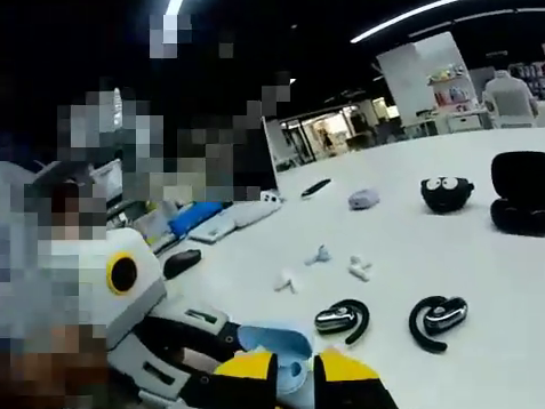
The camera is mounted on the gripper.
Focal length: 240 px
Query: Please compute the straight-line distance between the surface at 481,210 and the surface at 403,91.
Result: 4.833 metres.
Query: Where along the depth axis is the surface at 418,255, counting from the camera?
Result: 0.197 metres.
Query: Calculate the distance from the surface at 427,374 to the surface at 417,192.
Result: 0.325 metres.
